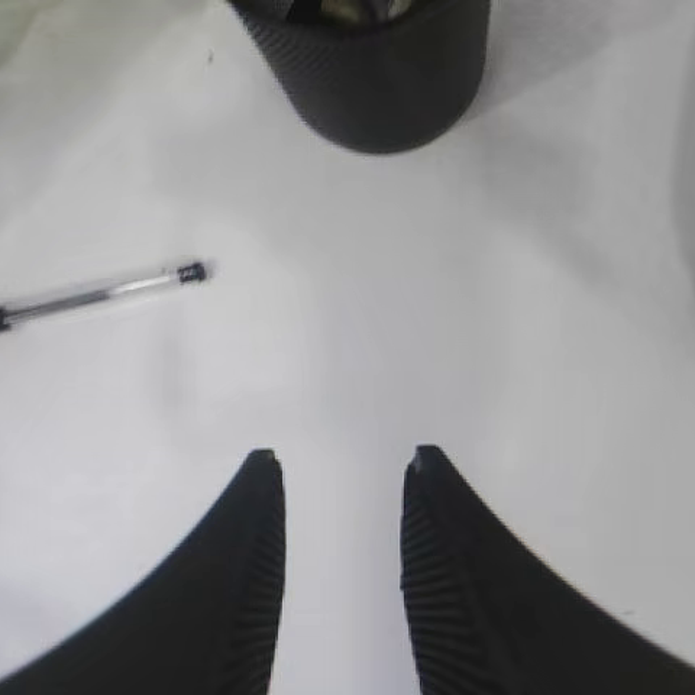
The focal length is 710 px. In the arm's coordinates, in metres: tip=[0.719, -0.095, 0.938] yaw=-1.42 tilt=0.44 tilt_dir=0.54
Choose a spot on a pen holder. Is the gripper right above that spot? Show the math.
Pen holder: pixel (377, 65)
Spot straight below the gripper: (398, 380)
Offset right in the picture: about 0.001 m
Offset up in the picture: about 0.091 m
Picture right, in the arm's axes = (cos(yaw), sin(yaw)) = (cos(-1.42), sin(-1.42)) = (0.150, -0.989)
Picture up, in the arm's axes = (-sin(yaw), cos(yaw)) = (0.989, 0.150)
Move = offset right * picture right + offset up * picture up = 0.001 * (0.150, -0.989) + 0.091 * (0.989, 0.150) = (0.090, 0.013) m
Target = tip + move = (0.719, -0.095) + (0.090, 0.013) = (0.809, -0.082) m
Distance to move = sqrt(0.090^2 + 0.013^2) = 0.091 m
Lined up (within 0.02 m)? 0.091 >= 0.02, so no
